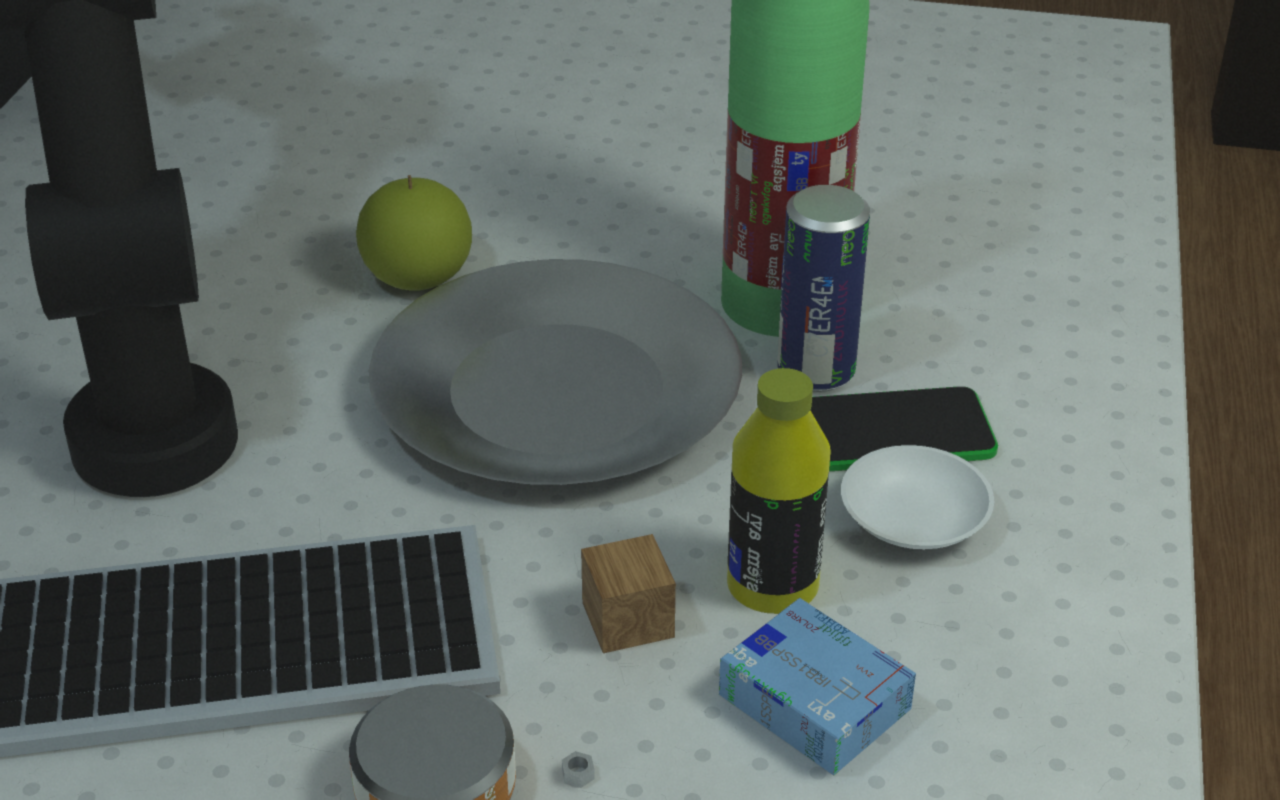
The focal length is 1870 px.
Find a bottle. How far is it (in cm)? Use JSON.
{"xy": [778, 497], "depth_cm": 103.3}
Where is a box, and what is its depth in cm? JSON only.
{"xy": [816, 685], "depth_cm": 100.4}
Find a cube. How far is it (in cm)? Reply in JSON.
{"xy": [628, 593], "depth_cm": 104.0}
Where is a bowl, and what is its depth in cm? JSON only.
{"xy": [917, 496], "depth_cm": 116.4}
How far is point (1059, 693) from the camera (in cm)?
104.0
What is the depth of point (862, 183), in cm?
146.2
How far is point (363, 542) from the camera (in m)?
1.11
